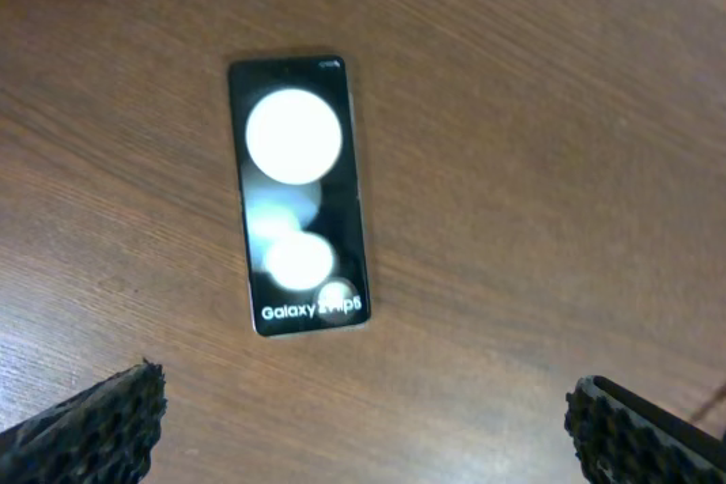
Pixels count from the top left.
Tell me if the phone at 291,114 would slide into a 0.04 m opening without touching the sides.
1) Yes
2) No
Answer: 2
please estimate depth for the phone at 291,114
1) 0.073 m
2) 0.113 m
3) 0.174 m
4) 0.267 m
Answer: 4
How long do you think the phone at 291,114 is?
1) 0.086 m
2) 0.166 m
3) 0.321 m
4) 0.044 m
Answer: 2
